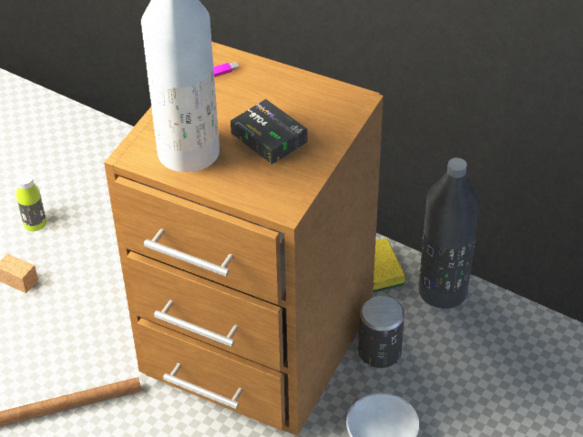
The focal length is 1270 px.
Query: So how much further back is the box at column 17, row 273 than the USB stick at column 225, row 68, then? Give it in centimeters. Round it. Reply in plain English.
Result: I'd say 33 centimeters.
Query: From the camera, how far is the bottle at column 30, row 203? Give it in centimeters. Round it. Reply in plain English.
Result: Estimated at 232 centimeters.
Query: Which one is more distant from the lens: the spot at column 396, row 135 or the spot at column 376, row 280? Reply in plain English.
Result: The spot at column 396, row 135 sits farther back.
